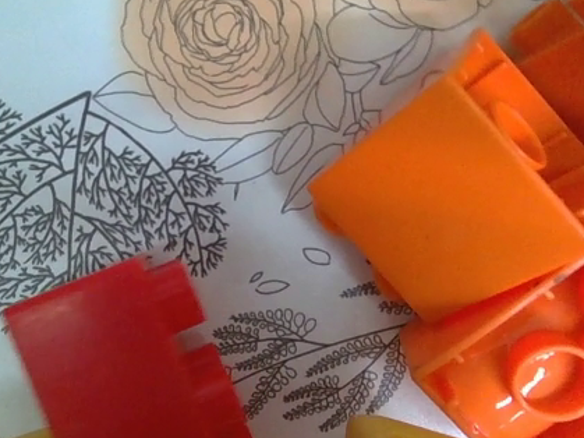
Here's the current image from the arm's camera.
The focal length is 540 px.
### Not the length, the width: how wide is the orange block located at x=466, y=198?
3.7 cm

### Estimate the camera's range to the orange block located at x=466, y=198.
7.6 cm

